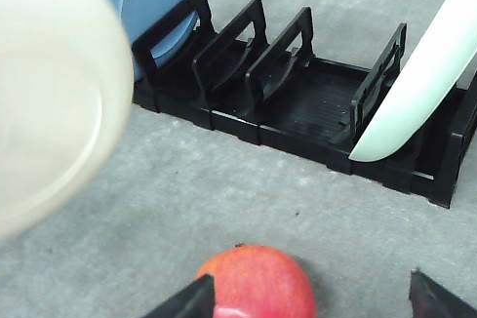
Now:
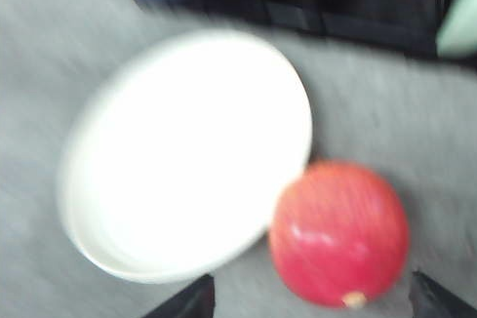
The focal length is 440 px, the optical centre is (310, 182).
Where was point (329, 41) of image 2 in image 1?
[262, 142]
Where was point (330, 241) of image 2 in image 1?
[243, 315]
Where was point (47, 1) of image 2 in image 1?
hidden
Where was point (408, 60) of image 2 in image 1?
[328, 165]
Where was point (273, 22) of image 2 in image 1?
[214, 121]
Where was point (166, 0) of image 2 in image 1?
hidden
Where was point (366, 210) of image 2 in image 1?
[277, 289]
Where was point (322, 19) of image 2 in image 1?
[257, 123]
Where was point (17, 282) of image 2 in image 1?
out of view
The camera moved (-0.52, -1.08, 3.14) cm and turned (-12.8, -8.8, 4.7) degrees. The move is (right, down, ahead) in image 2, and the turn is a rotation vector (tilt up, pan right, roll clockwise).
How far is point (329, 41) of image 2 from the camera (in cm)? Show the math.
Same point in image 1: (262, 142)
Lens distortion: small
With the camera's turn undone = (262, 142) rotated by (12.8, 8.8, -4.7) degrees = (322, 41)
Disparity in x = 322 - 329 = -7 px, too small to triangulate
Depth by eye ~ 35.3 cm
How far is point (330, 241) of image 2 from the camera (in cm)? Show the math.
Same point in image 1: (243, 315)
Lens distortion: small
With the camera's turn undone = (243, 315) rotated by (12.8, 8.8, -4.7) degrees = (319, 214)
Disparity in y = 214 - 241 = -27 px
Pixels from centre = 214 - 182 = 32 px
Depth = (focal length * move down - pixels from centre * move ahead) / disparity = (440 * (-1.08) - 32 * 3.14) / (-27) = (-475.2 - 100.48) / (-27) = -575.68 / (-27) = 21.3 cm
